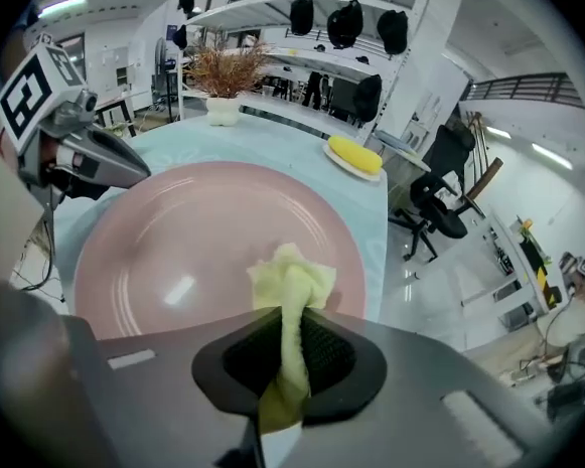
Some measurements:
the yellow cloth at pixel x=292, y=278 z-depth (inches):
4.2
more remote of the pink plate at pixel x=174, y=241 and the spot at x=340, y=145:
spot at x=340, y=145
farther item, the spot at x=432, y=213 vs the spot at x=231, y=282:
spot at x=432, y=213
depth of the spot at x=414, y=306 (inches):
34.7
the spot at x=327, y=363–the yellow cloth at pixel x=292, y=278 distance (inches):
2.3
depth offset the spot at x=228, y=110 relative to the spot at x=327, y=363 (inches):
10.4
the spot at x=270, y=230 camera depth (inches):
6.5
